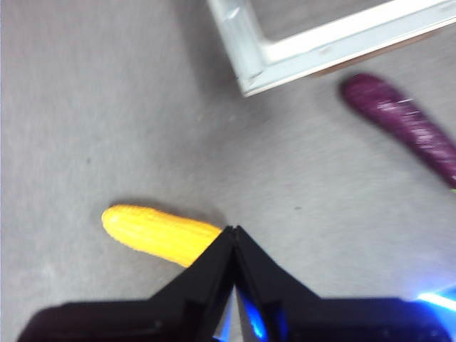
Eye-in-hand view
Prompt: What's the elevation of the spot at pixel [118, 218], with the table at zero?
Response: Roughly 3.8 centimetres

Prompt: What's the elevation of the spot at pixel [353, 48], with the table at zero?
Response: Roughly 4.7 centimetres

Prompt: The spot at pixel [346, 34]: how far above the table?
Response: Roughly 4.8 centimetres

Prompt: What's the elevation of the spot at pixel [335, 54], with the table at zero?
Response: Roughly 4.8 centimetres

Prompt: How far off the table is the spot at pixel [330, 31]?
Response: Roughly 4.9 centimetres

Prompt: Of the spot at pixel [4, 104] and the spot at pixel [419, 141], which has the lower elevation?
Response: The spot at pixel [4, 104]

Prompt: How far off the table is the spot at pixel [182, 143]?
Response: Roughly 0.0 centimetres

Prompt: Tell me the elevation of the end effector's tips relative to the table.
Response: Roughly 22.0 centimetres

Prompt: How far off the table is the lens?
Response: Roughly 34.5 centimetres

